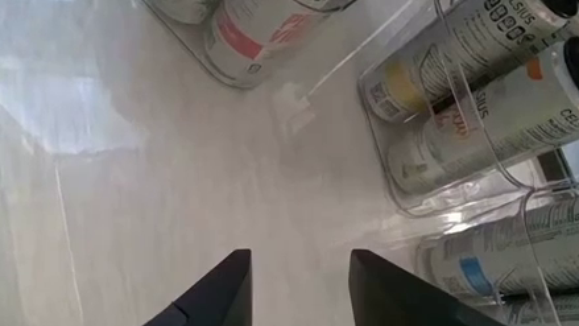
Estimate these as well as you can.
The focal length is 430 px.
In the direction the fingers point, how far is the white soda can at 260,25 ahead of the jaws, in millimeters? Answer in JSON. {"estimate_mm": 188}
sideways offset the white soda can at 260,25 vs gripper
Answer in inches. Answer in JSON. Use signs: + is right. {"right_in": -0.5}
